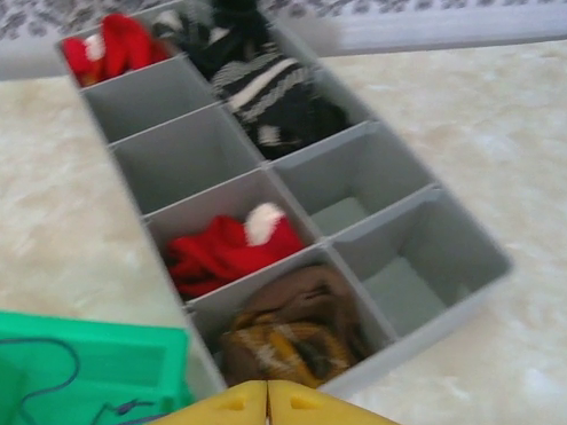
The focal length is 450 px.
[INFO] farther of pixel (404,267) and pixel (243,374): pixel (404,267)
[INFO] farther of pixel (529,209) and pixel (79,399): pixel (529,209)
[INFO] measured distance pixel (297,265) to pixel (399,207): 67 mm
